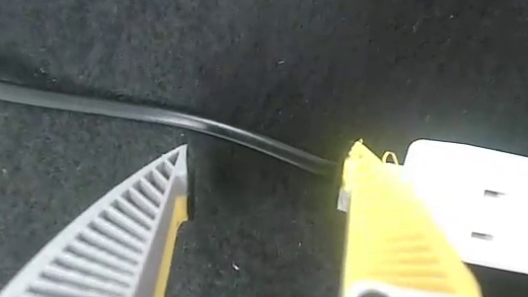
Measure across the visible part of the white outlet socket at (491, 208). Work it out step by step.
True size ≈ 3.1 cm
Edge pixels: (481, 266), (501, 152)
Size in pixels = √((501 − 481)² + (266 − 152)²) = 116 px
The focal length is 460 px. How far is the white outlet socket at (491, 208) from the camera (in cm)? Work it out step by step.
Depth = focal length × true size ÷ size in pixels = 460 × 3.1 ÷ 116 = 12.3 cm
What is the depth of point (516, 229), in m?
0.121
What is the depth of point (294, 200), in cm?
13.9
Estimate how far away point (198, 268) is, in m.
0.140
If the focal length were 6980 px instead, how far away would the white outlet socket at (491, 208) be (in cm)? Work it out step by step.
Depth = focal length × true size ÷ size in pixels = 6980 × 3.1 ÷ 116 = 186.5 cm
